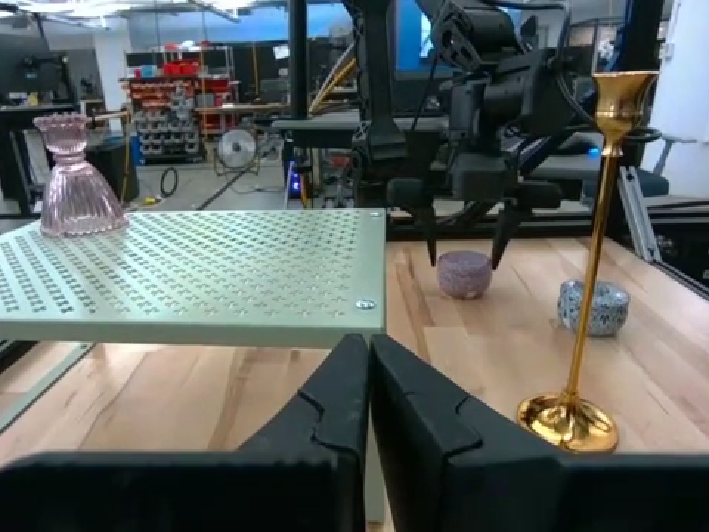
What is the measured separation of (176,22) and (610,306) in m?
4.45

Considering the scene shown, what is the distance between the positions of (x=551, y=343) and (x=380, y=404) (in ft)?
1.43

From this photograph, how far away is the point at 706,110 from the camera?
3.03m

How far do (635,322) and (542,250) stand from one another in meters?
0.19

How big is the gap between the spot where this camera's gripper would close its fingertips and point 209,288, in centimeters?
15.0

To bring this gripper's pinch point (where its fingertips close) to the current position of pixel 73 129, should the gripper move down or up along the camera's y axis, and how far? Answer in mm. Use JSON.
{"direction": "up", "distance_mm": 123}

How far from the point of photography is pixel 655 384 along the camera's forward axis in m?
0.43

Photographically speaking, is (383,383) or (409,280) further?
(409,280)

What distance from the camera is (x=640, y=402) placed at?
40.6cm

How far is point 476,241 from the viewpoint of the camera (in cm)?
76.1

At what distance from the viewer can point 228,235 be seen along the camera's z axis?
304mm

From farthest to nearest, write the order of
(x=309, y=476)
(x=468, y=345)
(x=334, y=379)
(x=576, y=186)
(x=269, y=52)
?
(x=269, y=52) → (x=576, y=186) → (x=468, y=345) → (x=334, y=379) → (x=309, y=476)

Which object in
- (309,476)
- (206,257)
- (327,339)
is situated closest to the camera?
(309,476)

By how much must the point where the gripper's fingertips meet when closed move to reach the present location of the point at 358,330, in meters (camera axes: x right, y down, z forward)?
(-0.002, 0.008, 0.100)

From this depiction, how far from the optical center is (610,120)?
0.726 ft

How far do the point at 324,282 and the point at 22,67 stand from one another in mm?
3546

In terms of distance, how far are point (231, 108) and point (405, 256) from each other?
392.3cm

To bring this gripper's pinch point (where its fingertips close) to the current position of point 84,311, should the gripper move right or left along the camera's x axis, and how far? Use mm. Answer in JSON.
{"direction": "left", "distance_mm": 131}

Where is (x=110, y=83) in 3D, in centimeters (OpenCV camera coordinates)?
(-209.1, -155.9, 395.7)

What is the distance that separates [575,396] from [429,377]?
306 millimetres

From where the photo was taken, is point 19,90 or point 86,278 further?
point 19,90

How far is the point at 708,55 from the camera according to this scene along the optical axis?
296.2 centimetres

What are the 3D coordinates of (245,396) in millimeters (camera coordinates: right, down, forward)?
(-94, 112, 404)

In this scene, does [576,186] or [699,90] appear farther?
[699,90]

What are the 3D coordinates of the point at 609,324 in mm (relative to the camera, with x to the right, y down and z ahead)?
(252, 58, 488)

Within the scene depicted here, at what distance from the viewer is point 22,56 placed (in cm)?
285.0

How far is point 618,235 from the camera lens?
818mm
